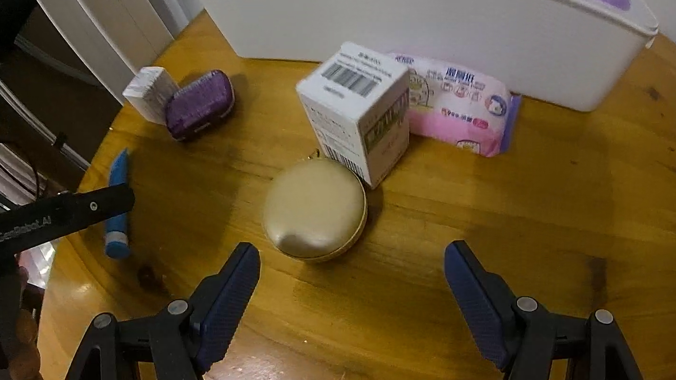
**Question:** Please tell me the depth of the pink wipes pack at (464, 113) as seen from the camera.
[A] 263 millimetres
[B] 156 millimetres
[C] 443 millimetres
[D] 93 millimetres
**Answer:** [B]

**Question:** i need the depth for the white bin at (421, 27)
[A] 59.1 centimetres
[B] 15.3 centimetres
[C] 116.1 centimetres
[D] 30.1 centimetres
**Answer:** [B]

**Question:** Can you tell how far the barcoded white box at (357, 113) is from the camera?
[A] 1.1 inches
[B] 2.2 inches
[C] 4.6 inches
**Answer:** [C]

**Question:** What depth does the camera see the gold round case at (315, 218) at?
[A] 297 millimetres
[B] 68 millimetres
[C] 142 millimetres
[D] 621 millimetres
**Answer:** [C]

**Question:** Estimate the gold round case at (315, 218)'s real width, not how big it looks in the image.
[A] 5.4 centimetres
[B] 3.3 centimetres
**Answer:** [A]

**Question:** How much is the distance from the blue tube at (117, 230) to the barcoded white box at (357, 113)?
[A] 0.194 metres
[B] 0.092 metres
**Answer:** [A]

